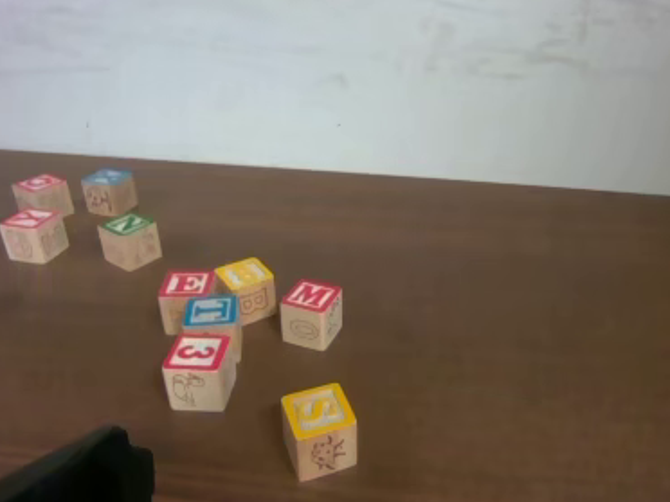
To grasp the yellow block near x=316, y=409, the gripper must open about 30 millimetres.
From the camera's viewpoint, the farther of the red-lettered block near x=188, y=285 and the yellow block near x=316, y=409 is the red-lettered block.
